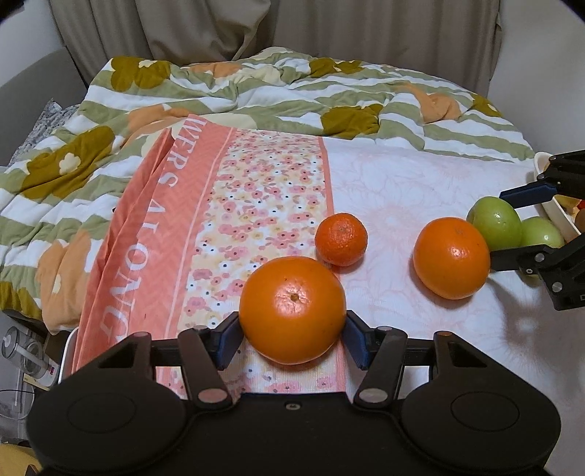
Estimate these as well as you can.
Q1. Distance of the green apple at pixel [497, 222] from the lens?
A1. Roughly 6.3 inches.

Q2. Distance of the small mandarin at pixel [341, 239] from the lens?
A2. Roughly 6.9 inches.

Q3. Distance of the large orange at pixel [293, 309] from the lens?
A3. Roughly 4.8 inches.

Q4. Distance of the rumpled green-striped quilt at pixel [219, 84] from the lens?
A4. Roughly 28.7 inches.

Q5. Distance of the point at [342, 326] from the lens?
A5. Roughly 5.3 inches.

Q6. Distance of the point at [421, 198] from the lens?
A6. Roughly 9.1 inches.

